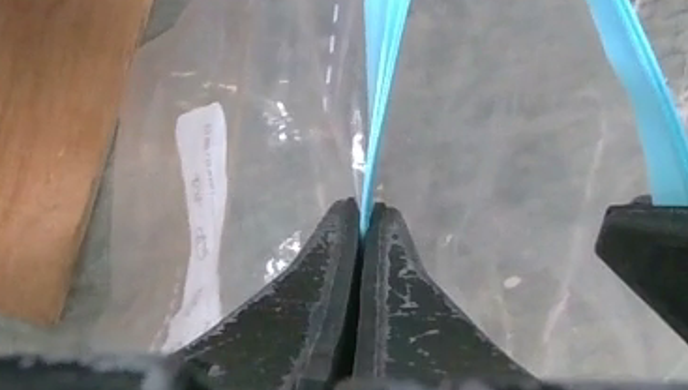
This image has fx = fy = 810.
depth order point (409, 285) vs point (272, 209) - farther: point (272, 209)
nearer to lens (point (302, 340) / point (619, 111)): point (302, 340)
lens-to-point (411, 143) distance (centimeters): 37.8
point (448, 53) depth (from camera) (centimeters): 37.8
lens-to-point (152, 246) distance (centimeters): 37.2
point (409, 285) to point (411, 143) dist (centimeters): 27.9
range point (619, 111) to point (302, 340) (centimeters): 33.0
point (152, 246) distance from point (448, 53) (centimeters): 16.2
